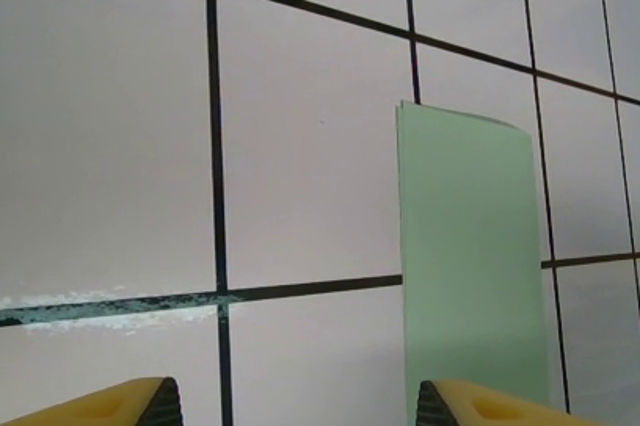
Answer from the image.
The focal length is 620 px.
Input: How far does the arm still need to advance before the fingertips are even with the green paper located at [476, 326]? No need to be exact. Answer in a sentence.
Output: Looking down the gripper's axis, the fingertips are behind the green paper located at [476, 326] by 6 inches.
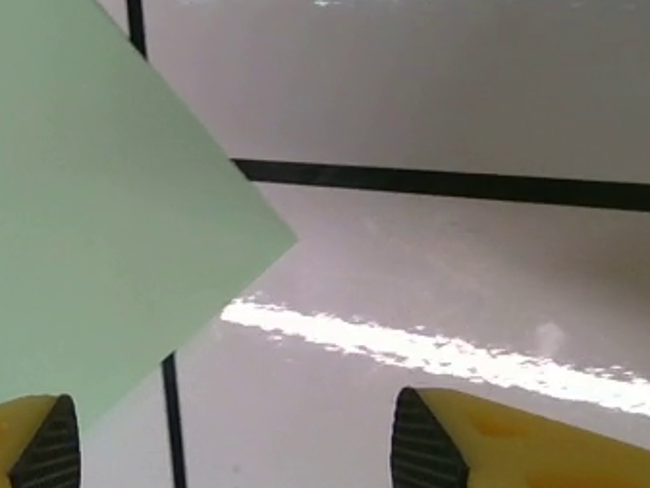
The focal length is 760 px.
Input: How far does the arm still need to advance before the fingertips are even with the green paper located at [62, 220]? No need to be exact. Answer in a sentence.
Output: Looking down the gripper's axis, the fingertips are behind the green paper located at [62, 220] by 3 inches.
